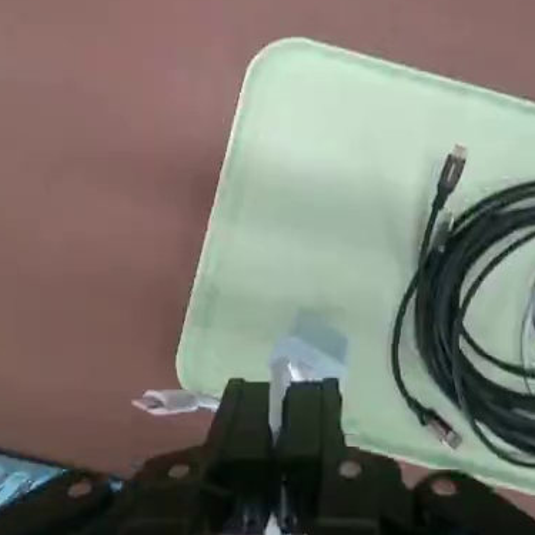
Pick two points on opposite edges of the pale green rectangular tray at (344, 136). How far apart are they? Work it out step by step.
True size: about 27.0 cm
Opposite edges: (425, 464), (527, 101)
Size in pixels = sqrt((527 - 425)^2 + (464 - 101)^2) = 377 px
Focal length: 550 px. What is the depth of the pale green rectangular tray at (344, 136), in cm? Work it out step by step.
Depth = focal length * true size / size in pixels = 550 * 27.0 / 377 = 39.4 cm
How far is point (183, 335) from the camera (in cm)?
39.7
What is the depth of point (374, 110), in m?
0.373
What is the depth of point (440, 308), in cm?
37.7
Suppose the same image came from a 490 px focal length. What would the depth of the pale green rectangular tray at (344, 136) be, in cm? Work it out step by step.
Depth = focal length * true size / size in pixels = 490 * 27.0 / 377 = 35.1 cm
